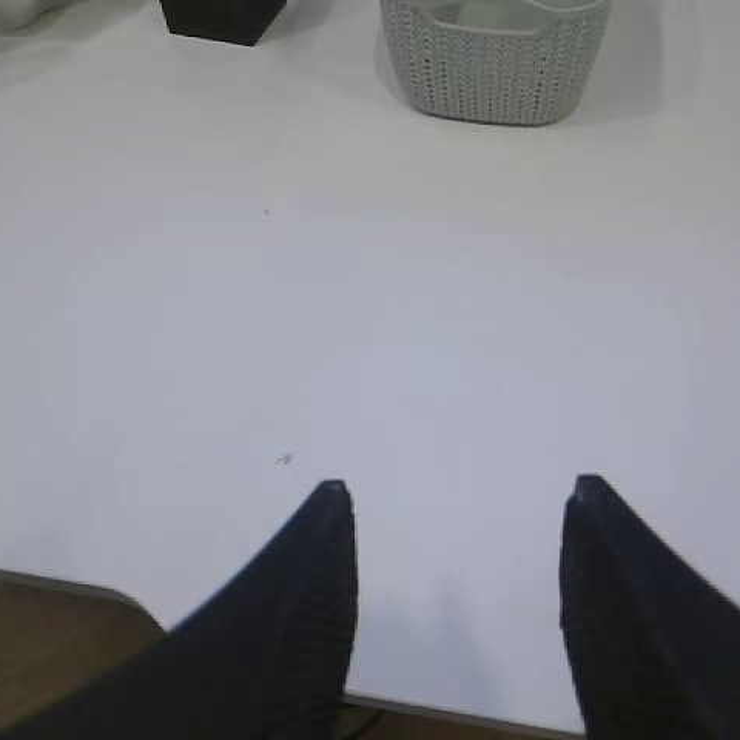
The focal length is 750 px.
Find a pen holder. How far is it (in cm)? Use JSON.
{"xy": [475, 60], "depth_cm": 48.2}
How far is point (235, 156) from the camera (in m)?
0.502
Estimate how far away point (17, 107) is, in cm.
53.0
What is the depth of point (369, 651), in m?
0.314
